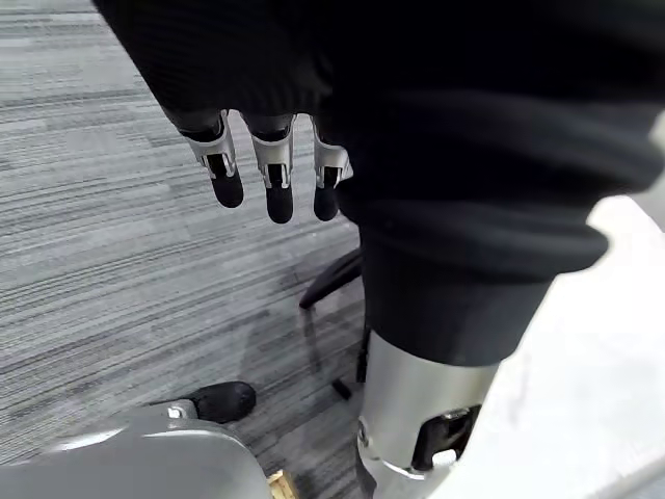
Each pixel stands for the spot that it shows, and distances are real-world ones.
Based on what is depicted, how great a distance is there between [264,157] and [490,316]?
142mm

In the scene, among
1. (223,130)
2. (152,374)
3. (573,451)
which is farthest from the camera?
(152,374)

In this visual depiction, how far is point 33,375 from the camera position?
1.577ft

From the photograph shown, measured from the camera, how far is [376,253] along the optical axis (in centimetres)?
6.6

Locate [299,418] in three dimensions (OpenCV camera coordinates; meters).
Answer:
(-0.077, 0.298, 0.594)

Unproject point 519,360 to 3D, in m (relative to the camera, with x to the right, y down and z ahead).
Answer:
(0.188, 0.105, 0.331)

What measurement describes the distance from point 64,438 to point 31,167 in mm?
468

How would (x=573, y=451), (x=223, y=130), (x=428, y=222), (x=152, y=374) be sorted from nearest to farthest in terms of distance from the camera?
(x=428, y=222) < (x=223, y=130) < (x=573, y=451) < (x=152, y=374)

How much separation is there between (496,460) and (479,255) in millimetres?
315

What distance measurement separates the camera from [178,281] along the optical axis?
593 millimetres

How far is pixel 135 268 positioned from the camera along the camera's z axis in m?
0.576

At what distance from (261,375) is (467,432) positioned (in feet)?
1.897

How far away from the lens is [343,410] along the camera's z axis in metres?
0.629

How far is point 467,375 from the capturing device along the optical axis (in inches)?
2.62

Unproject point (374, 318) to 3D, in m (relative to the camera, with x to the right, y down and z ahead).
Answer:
(0.008, 0.014, 0.075)

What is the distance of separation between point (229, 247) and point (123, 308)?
208 millimetres

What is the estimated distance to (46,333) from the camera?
19.76 inches

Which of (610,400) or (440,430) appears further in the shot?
(610,400)

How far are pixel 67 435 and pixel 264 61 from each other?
2.129 feet

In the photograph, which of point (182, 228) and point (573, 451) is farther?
point (182, 228)

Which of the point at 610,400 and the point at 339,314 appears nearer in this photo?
the point at 610,400

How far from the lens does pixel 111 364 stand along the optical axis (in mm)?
520

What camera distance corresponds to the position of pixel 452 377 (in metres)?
0.067
